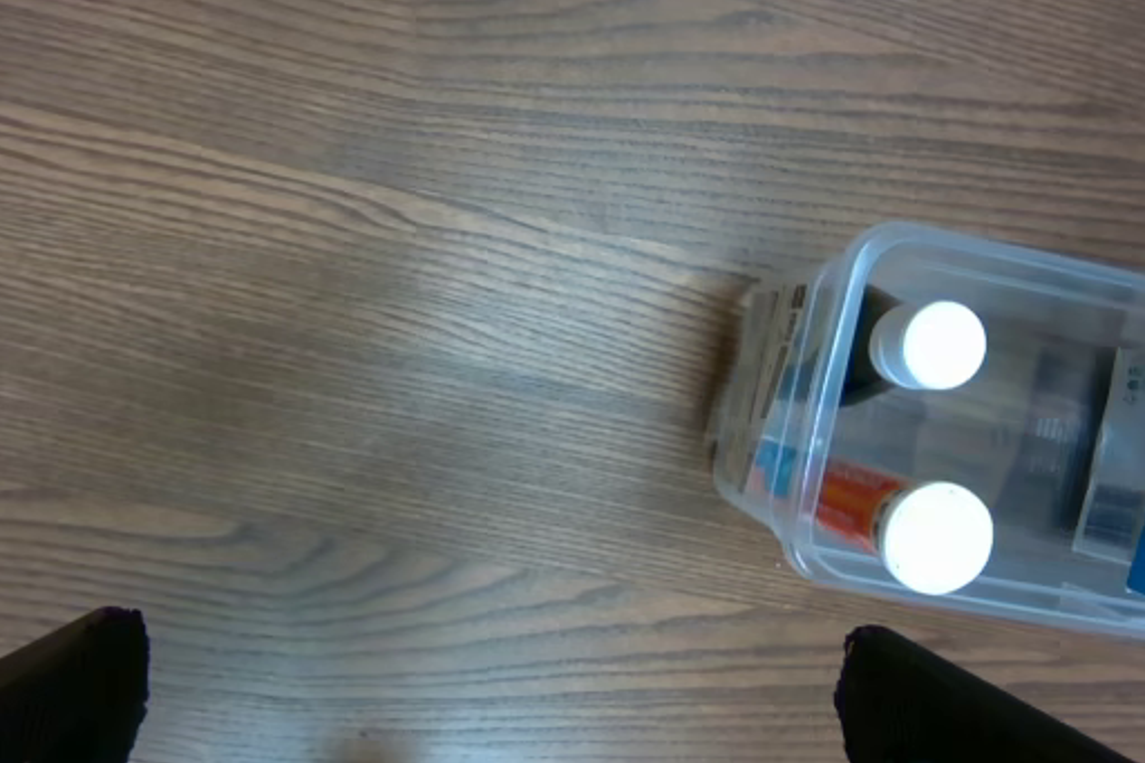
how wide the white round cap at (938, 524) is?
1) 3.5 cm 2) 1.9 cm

1

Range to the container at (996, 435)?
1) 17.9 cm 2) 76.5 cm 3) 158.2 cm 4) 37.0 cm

4

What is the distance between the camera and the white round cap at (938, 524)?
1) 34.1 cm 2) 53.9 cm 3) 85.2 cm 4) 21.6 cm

4

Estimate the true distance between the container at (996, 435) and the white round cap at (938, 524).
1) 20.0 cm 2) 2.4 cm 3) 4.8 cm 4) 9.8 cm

1

